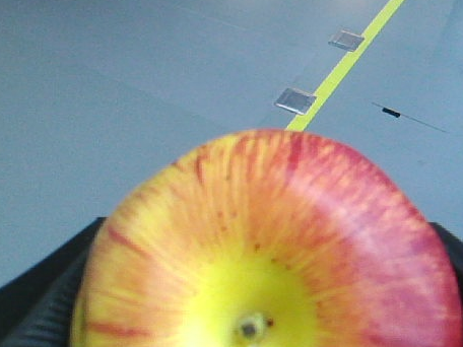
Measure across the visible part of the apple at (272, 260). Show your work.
True span ≈ 6.6 cm
Opposite edges: (86, 260), (448, 260)
Apparent span = 448 - 86 = 362 px
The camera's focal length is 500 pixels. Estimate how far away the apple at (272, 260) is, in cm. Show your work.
Distance = focal length * true span / apparent span = 500 * 6.6 / 362 = 9.1 cm
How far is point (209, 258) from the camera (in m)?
0.09
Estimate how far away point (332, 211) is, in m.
0.09
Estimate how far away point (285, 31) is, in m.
2.12
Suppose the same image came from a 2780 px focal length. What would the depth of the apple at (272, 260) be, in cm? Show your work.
Distance = focal length * true span / apparent span = 2780 * 6.6 / 362 = 50.7 cm
